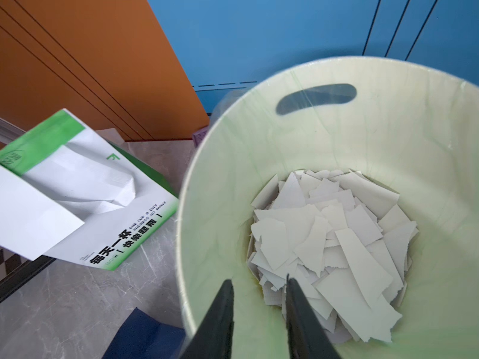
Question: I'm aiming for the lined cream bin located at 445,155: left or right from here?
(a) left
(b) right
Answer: (b) right

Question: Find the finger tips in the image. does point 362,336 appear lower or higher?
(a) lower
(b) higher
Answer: (a) lower

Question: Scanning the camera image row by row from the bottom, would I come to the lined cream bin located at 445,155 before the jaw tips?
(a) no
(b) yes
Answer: (a) no

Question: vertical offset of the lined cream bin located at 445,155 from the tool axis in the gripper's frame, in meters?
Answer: 0.015 m up

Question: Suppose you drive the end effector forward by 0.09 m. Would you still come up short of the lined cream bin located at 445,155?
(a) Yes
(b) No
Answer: (a) Yes

